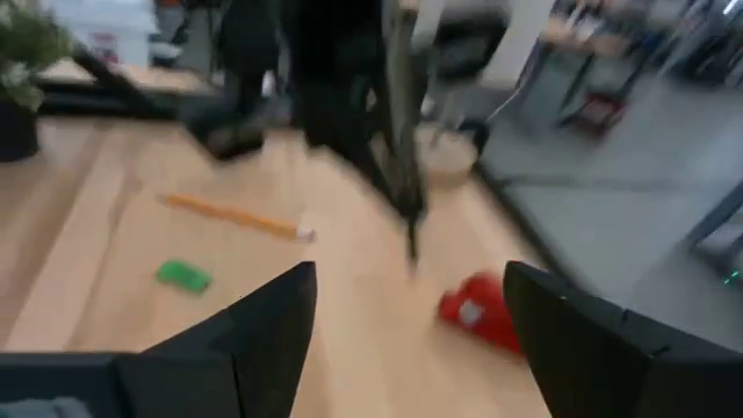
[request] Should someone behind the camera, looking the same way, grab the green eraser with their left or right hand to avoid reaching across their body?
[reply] Left
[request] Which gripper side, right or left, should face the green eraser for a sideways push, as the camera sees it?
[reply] Left
